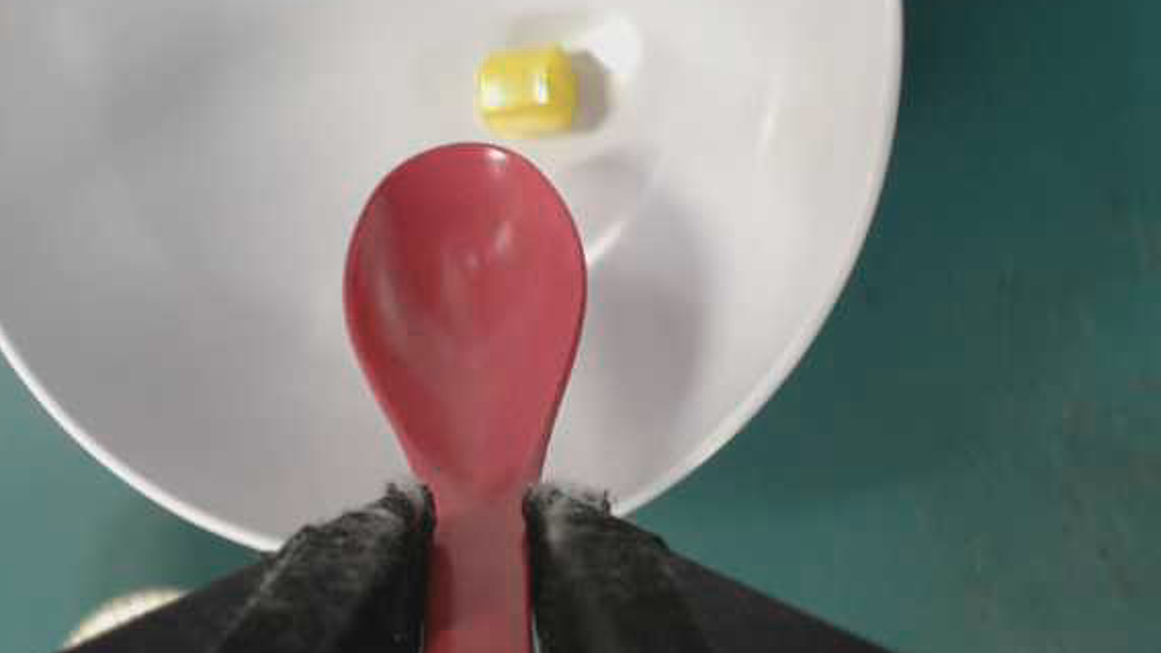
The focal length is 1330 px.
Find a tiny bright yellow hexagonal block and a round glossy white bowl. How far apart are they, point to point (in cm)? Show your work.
Tiny bright yellow hexagonal block: at (527, 84), depth ≈ 23.0 cm
Round glossy white bowl: at (162, 125), depth ≈ 23.7 cm
Offset in the image plane ≈ 6.5 cm
Depth offset = 23.7 − 23.0 = 0.7 cm
Straight-line distance = √(offset in the image plane² + depth offset²) = √(6.5² + 0.7²) = 6.5 cm
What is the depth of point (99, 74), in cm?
22.7
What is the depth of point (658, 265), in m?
0.227
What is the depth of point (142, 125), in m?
0.235
